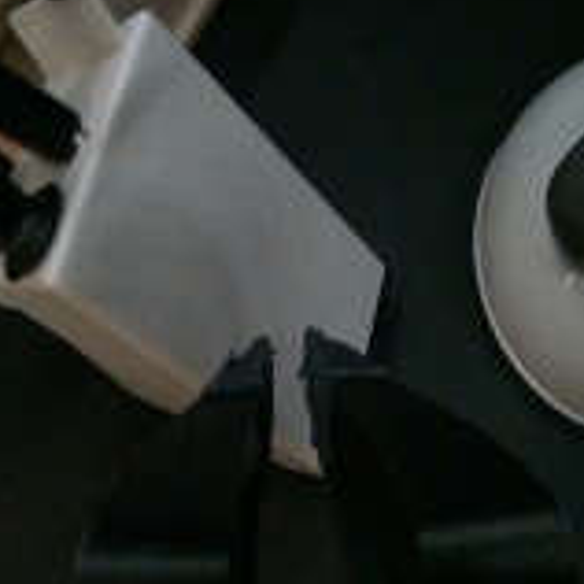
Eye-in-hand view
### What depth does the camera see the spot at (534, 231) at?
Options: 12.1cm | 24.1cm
24.1cm

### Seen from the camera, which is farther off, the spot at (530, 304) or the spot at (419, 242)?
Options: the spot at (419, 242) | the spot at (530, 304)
the spot at (419, 242)

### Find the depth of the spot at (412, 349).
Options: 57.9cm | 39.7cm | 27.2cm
27.2cm

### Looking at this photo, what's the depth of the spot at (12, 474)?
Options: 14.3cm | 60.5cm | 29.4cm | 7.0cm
29.4cm

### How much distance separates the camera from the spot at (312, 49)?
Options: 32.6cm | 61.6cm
32.6cm

